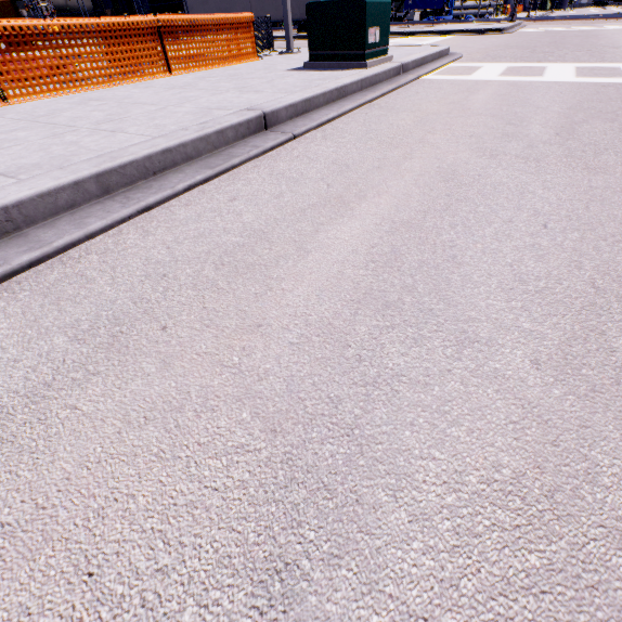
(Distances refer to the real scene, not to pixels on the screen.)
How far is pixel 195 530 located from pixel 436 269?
159 centimetres

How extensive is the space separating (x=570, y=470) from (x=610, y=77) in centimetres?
859

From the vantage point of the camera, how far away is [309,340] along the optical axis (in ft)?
5.06

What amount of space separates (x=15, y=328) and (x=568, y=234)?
3.09m

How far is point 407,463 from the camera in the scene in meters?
1.10

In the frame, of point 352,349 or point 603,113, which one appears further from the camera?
point 603,113

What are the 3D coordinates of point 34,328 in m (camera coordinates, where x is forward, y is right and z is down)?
(1.74, -1.34, 0.08)

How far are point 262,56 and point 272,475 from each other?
12552 mm

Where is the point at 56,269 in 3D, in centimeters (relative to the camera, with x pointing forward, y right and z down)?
(215, -153, -26)

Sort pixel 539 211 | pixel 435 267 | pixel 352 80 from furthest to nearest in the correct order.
pixel 352 80 → pixel 539 211 → pixel 435 267

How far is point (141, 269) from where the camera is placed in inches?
82.3

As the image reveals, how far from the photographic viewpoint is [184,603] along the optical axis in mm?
897

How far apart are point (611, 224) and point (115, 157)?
12.1 feet

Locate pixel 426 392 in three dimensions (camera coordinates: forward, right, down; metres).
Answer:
(1.29, 0.43, 0.30)

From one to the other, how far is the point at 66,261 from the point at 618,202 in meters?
3.73

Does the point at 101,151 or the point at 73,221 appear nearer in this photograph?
the point at 73,221

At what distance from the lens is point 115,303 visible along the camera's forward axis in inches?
72.8

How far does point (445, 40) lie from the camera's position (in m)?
16.1

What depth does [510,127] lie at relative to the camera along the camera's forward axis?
3955 mm

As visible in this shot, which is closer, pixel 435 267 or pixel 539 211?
pixel 435 267

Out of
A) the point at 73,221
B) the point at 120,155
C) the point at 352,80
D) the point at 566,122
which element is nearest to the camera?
the point at 73,221

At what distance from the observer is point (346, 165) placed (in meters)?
3.27

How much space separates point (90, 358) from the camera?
5.13 ft
